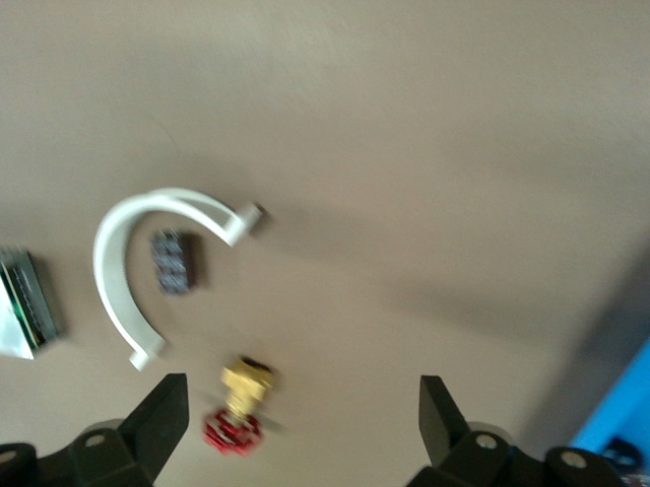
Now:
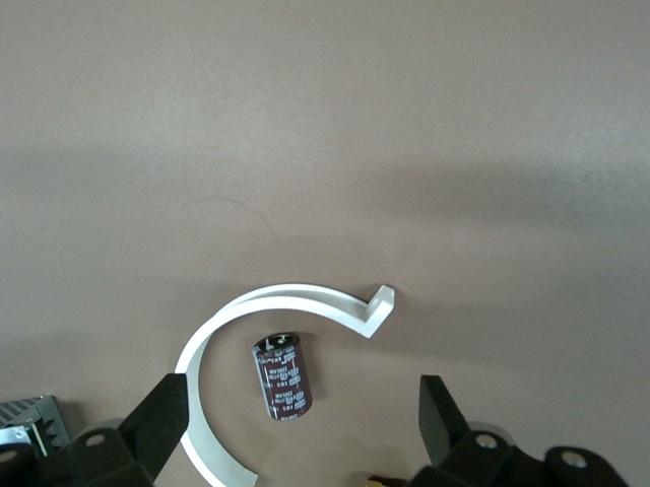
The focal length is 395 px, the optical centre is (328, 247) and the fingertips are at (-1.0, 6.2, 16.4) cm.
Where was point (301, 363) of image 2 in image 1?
[186, 256]
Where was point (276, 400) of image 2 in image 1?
[167, 280]
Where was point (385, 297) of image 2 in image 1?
[246, 216]
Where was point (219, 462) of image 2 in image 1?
[131, 319]
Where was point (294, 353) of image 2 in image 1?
[179, 247]
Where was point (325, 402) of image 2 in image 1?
[211, 292]
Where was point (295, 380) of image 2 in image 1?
[181, 269]
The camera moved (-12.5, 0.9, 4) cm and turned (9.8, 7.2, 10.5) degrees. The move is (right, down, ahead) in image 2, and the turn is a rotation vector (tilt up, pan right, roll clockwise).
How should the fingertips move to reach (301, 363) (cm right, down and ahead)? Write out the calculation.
Match in image 1: (186, 256)
Lens distortion: small
Corrected for the turn = (186, 256) rotated by (-9.8, -7.2, -10.5) degrees = (134, 360)
Shift in x = 134 - 301 = -167 px
Pixels from centre = 134 - 328 = -194 px
Depth = (focal length × move right - pixels from centre × move ahead) / shift = (395 × (-12.5) - (-194) × 4) / (-167) = (-4937.5 - (-776)) / (-167) = -4161.5 / (-167) = 24.9 cm
Right of the camera = (x - centre x) × depth / focal length = (301 - 328) × 24.9 / 395 = -1.7 cm
Down from the camera = (y - centre y) × depth / focal length = (363 - 247) × 24.9 / 395 = 7.3 cm
Offset = (right, down, depth) - fingertips = (-1.7, 7.3, 24.9) - (-1.0, 6.2, 16.4) = (-0.7, 1.1, 8.5) cm
If I closed now, would that point be between the fingertips? no
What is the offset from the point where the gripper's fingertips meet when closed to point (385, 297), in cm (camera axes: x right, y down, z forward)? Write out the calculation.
Match in image 1: (246, 216)
Lens distortion: small
Corrected for the turn = (246, 216) rotated by (-9.8, -7.2, -10.5) degrees = (194, 304)
Shift in x = 194 - 385 = -191 px
Pixels from centre = 194 - 328 = -134 px
Depth = (focal length × move right - pixels from centre × move ahead) / shift = (395 × (-12.5) - (-134) × 4) / (-191) = (-4937.5 - (-536)) / (-191) = -4401.5 / (-191) = 23.0 cm
Right of the camera = (x - centre x) × depth / focal length = (385 - 328) × 23.0 / 395 = 3.3 cm
Down from the camera = (y - centre y) × depth / focal length = (297 - 247) × 23.0 / 395 = 2.9 cm
Offset = (right, down, depth) - fingertips = (3.3, 2.9, 23.0) - (-1.0, 6.2, 16.4) = (4.3, -3.3, 6.6) cm
If I closed now, would that point be between the fingertips? no
